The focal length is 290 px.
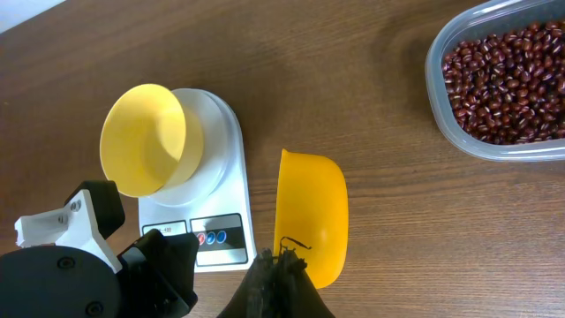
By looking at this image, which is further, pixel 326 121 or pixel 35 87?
pixel 35 87

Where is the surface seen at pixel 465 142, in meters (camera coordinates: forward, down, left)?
(0.203, -0.011, -0.132)

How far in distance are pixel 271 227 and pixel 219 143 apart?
0.362ft

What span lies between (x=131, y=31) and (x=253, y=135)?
0.29 meters

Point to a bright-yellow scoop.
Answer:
(311, 212)

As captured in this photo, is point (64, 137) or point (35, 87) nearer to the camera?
point (64, 137)

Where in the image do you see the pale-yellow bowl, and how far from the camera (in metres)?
(140,137), 0.345 metres

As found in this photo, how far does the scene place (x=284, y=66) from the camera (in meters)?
0.34

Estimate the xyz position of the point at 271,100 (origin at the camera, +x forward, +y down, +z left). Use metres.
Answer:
(0.345, -0.070, 0.010)

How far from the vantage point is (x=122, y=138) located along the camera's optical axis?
0.33m

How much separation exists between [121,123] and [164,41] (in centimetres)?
16.3

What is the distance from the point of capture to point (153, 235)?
22.2 centimetres

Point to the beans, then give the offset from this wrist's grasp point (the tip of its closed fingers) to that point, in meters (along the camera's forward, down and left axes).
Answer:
[503,79], offset (0.128, -0.097, -0.176)

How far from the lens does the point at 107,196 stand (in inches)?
9.22

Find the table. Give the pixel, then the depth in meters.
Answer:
(354, 88), 0.311 meters

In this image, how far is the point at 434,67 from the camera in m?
0.22

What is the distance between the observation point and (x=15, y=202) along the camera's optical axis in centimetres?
49.5

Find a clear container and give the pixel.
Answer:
(433,71)

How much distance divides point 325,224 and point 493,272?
22.7cm

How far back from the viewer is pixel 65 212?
0.22 m

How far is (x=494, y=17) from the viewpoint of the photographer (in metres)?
0.21

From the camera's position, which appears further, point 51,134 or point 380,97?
point 51,134
